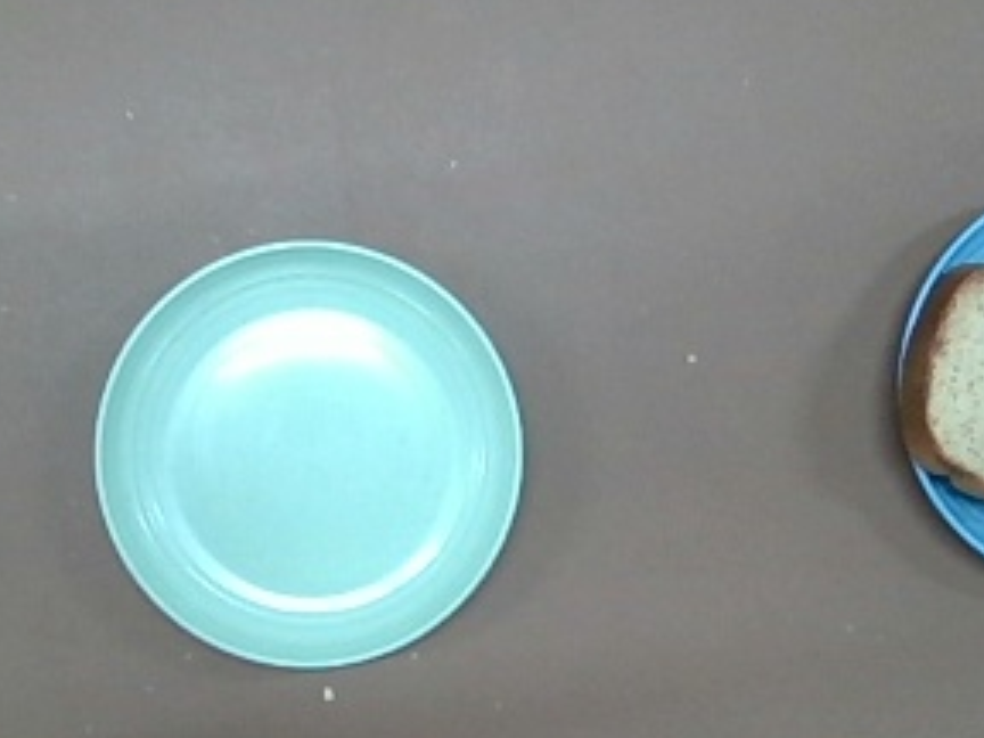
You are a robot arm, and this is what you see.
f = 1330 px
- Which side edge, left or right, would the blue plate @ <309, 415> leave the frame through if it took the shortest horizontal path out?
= left
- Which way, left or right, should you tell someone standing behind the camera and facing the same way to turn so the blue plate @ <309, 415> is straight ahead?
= left
